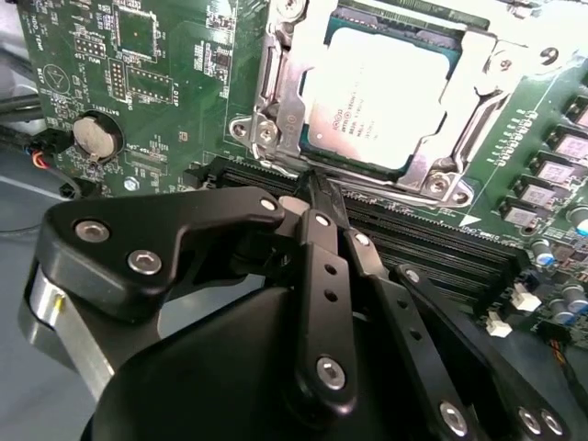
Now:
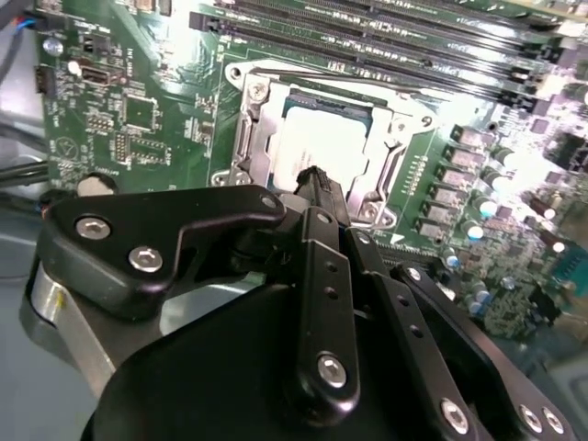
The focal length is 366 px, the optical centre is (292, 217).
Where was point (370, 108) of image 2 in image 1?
[460, 33]
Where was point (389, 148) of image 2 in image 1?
[480, 96]
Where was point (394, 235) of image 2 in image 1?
[467, 216]
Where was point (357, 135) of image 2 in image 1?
[434, 75]
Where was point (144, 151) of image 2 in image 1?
[146, 86]
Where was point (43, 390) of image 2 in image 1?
[18, 376]
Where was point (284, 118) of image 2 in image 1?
[327, 45]
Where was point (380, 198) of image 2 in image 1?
[455, 168]
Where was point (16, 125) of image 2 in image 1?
[7, 47]
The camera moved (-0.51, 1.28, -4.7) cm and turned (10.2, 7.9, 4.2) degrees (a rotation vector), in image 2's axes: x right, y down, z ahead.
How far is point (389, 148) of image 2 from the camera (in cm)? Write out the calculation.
In image 1: (480, 96)
Lens distortion: small
Corrected for the turn = (480, 96) rotated by (-10.2, -7.9, -4.2) degrees = (408, 159)
Shift in x = 408 - 389 = 19 px
Pixels from centre = 408 - 292 = 116 px
Depth = (focal length · move right - pixels from centre · move ahead) / shift = (366 · (-0.51) - 116 · (-4.7)) / 19 = (-186.66 - (-545.2)) / 19 = 358.54 / 19 = 18.9 cm
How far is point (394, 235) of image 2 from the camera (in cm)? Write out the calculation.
In image 1: (467, 216)
Lens distortion: small
Corrected for the turn = (467, 216) rotated by (-10.2, -7.9, -4.2) degrees = (412, 270)
Shift in y = 270 - 235 = 35 px
Pixels from centre = 270 - 217 = 53 px
Depth = (focal length · move down - pixels from centre · move ahead) / shift = (366 · 1.28 - 53 · (-4.7)) / 35 = (468.48 - (-249.1)) / 35 = 717.58 / 35 = 20.5 cm
